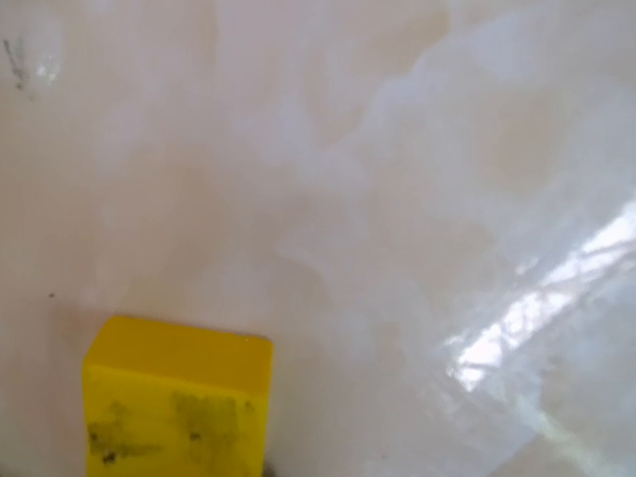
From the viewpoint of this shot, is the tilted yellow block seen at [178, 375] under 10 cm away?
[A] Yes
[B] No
[A] Yes
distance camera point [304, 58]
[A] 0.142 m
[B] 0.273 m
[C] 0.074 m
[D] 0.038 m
[C] 0.074 m
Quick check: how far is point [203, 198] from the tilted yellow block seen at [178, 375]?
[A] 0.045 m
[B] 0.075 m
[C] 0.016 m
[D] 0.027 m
[D] 0.027 m
